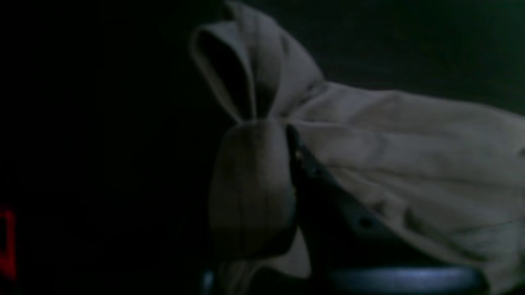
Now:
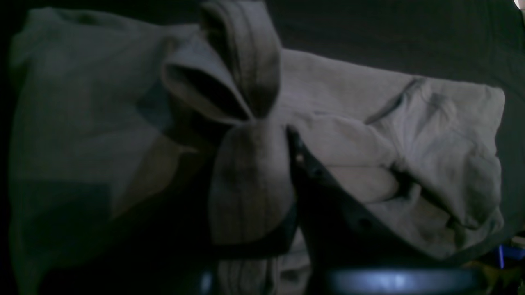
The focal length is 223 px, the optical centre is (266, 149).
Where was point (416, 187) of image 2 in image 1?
out of view
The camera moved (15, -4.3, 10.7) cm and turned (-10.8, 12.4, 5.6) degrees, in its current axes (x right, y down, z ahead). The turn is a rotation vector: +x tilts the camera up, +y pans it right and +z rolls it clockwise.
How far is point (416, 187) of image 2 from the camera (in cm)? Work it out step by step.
Same point in image 1: out of view, so can't triangulate
Estimated depth: about 19.6 cm
